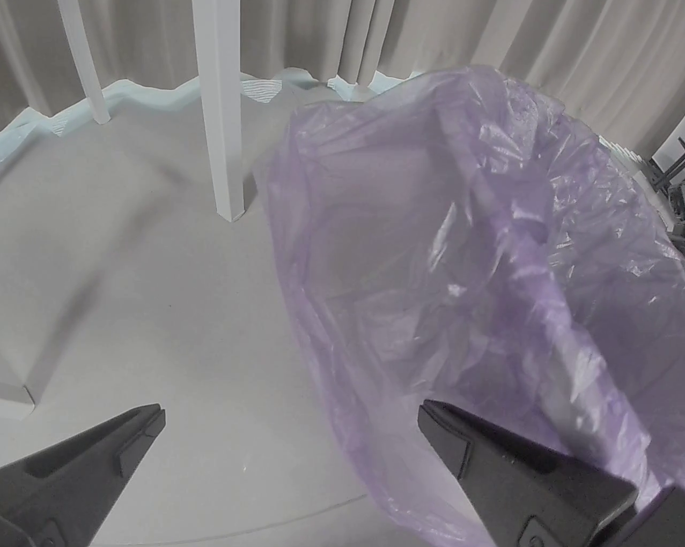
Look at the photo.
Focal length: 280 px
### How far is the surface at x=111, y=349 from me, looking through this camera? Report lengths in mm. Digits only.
212

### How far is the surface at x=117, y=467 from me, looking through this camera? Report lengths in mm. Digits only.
52

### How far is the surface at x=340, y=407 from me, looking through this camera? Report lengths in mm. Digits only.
253

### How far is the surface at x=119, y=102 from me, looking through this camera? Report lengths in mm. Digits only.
393

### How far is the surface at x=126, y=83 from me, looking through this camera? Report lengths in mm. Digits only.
404

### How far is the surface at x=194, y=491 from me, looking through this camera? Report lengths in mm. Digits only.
182

